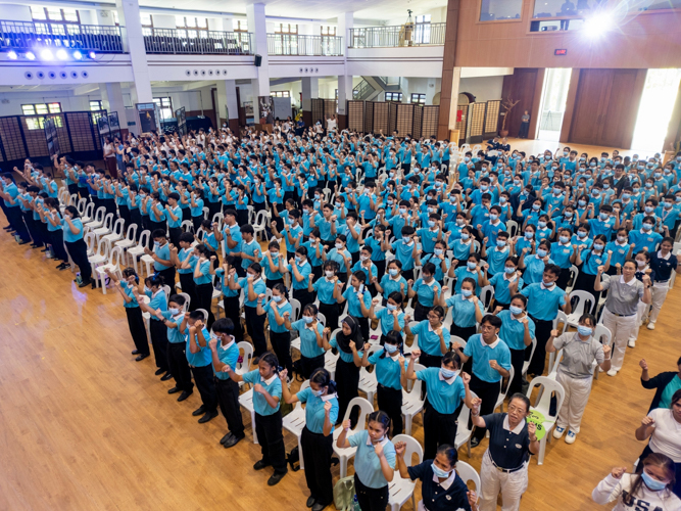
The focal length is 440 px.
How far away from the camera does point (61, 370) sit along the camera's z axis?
6.34m

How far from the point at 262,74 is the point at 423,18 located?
40.2 feet

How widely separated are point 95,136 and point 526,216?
17369 millimetres

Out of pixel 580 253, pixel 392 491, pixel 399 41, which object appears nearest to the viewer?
pixel 392 491

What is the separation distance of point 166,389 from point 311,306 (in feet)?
8.78

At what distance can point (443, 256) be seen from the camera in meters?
6.34

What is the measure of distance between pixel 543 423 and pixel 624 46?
13722 mm

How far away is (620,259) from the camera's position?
6.55m

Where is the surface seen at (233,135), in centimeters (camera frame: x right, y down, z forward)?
(-454, -508, 1877)

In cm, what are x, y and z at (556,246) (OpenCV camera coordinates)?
(329, -13, 673)

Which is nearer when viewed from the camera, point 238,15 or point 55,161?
point 55,161

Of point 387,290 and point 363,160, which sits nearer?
point 387,290

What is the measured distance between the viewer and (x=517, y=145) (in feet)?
71.3

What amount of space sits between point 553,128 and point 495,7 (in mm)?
11303

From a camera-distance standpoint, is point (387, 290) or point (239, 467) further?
point (387, 290)

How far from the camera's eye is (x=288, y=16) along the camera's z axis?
2508 centimetres

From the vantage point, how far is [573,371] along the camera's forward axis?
4.59 metres

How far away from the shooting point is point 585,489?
14.2ft

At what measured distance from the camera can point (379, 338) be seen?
5848mm

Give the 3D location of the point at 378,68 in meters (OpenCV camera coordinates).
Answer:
(1.86, -9.16, 21.80)

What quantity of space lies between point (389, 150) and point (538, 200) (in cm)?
640

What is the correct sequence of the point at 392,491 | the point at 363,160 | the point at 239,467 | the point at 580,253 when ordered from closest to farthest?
the point at 392,491, the point at 239,467, the point at 580,253, the point at 363,160

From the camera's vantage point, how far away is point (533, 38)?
50.0ft
